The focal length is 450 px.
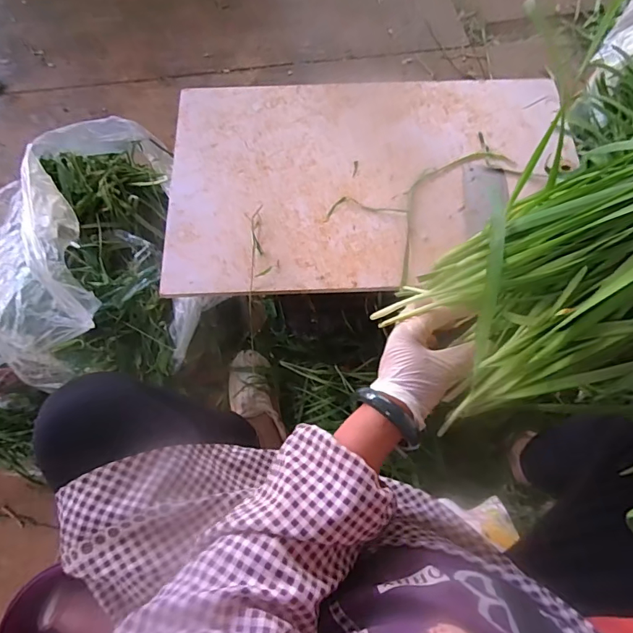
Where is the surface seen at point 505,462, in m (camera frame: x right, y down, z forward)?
(0.318, 0.244, 0.756)

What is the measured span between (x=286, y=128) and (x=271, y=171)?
0.324 ft

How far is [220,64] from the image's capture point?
1276mm

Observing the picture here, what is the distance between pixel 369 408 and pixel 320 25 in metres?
1.36

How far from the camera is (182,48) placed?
1.30 meters

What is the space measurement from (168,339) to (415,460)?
1.521 ft

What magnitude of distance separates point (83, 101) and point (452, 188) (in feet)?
3.54

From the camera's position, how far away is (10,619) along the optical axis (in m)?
0.60

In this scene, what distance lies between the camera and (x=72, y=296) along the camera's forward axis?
646mm

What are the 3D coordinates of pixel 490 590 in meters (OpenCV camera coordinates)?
(0.132, 0.208, 0.342)

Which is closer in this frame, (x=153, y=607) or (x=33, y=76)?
(x=153, y=607)

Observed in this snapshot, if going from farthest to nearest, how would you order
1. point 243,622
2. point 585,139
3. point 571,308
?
point 585,139 → point 571,308 → point 243,622

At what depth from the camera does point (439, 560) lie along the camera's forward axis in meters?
0.36

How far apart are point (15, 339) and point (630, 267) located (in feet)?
2.33

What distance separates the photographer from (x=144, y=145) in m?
0.92

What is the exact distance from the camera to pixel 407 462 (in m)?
0.74

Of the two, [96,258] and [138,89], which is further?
[138,89]

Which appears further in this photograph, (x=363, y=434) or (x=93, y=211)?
(x=93, y=211)

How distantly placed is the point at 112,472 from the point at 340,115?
2.174 feet

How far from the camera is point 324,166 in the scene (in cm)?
74.5

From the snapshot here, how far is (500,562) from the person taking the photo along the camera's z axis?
0.41 metres

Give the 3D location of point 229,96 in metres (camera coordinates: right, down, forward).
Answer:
(-0.158, -0.397, 0.816)

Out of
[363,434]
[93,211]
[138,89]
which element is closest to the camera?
[363,434]
